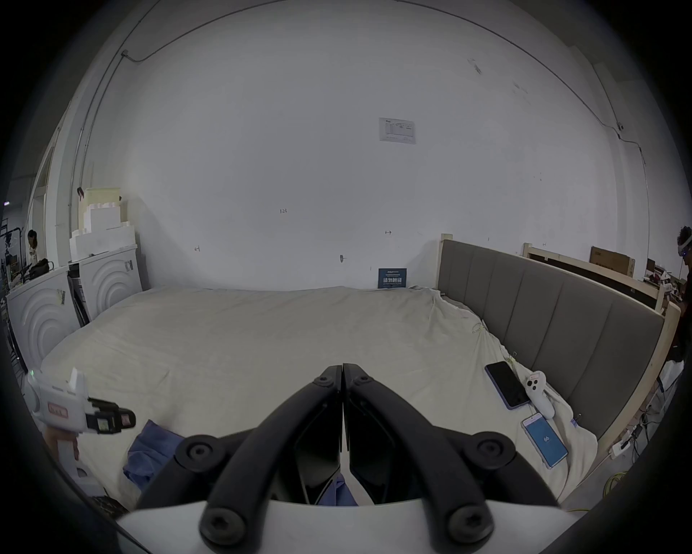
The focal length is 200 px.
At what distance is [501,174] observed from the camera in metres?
1.057

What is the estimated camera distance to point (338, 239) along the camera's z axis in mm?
1163

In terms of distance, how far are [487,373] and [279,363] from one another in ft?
1.938

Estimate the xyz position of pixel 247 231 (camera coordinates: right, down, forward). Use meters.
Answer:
(-0.602, -0.278, 1.130)

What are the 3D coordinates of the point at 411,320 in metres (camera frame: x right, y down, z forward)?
(0.255, 0.168, 0.768)

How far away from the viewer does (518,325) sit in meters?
0.479

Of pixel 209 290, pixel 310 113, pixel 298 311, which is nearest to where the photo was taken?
pixel 298 311

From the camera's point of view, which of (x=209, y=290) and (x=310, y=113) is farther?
(x=209, y=290)

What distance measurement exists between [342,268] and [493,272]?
0.808 m

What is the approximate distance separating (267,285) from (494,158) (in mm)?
1777

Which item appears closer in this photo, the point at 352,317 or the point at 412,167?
the point at 352,317

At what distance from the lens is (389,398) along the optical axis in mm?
70

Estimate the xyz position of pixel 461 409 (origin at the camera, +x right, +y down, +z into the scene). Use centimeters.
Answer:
(26.0, 29.8, 35.5)

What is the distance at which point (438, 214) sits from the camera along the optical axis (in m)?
1.138

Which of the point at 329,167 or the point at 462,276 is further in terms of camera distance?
the point at 329,167

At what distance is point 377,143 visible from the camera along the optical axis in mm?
1019

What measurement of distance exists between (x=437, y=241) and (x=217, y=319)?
125.7 cm

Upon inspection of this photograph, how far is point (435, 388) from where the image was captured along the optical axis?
1.401 feet

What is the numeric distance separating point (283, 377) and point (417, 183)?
117.4cm

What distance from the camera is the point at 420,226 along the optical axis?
45.49 inches

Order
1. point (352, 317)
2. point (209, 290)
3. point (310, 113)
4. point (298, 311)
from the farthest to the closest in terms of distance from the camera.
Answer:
point (209, 290) > point (310, 113) > point (298, 311) > point (352, 317)

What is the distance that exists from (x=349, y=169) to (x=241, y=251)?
815 millimetres

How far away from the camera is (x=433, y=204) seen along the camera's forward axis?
112.2 cm
